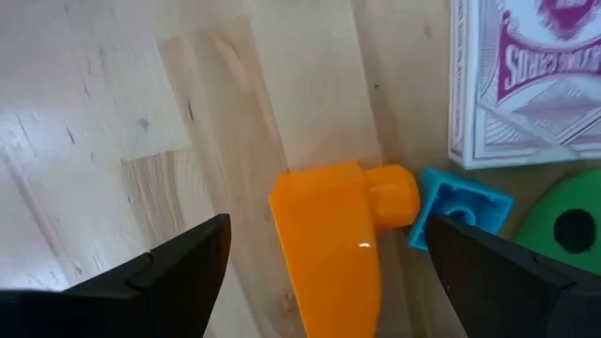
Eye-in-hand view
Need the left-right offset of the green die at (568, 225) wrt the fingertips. 9.4 centimeters to the right
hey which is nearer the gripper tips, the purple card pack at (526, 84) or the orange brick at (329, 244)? the orange brick
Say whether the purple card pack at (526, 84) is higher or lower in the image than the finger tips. higher
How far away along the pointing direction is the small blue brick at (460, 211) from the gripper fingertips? 1.5 centimeters
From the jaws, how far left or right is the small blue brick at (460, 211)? 5.5 centimeters to the right
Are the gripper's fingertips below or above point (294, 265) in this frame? above
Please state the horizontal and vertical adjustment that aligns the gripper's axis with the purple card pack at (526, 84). 7.2 centimeters to the right; 4.8 centimeters up
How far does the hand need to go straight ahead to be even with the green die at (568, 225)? 0.8 centimeters
